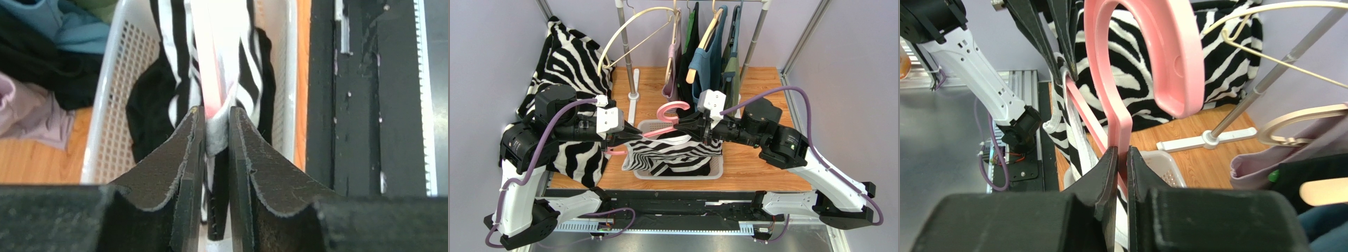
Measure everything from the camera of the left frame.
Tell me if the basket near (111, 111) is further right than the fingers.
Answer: no
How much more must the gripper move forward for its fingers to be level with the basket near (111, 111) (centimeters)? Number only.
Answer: 22.2
